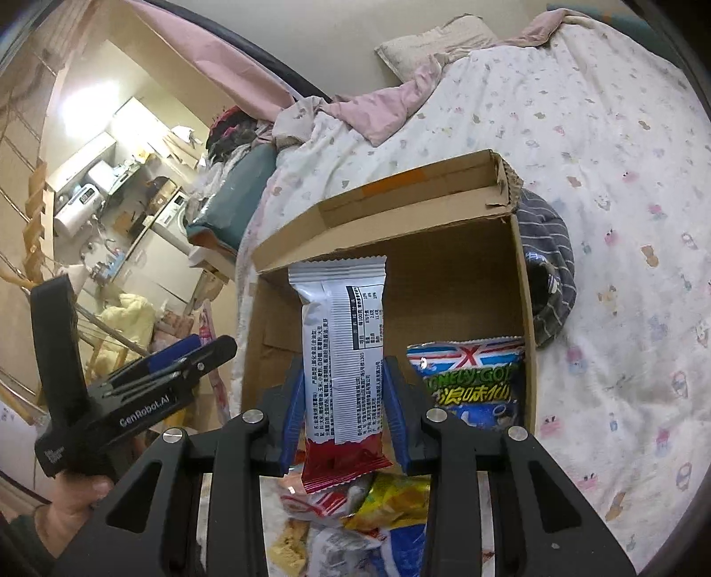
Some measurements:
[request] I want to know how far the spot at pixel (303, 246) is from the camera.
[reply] 37.5 centimeters
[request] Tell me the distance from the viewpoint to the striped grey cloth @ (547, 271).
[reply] 19.4 centimeters
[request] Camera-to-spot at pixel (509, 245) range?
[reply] 19.8 centimeters
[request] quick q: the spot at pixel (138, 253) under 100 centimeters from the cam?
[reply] no
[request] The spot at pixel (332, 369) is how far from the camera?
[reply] 10.7 centimeters
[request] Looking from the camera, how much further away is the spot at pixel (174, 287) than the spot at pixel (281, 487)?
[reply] 209.2 centimeters
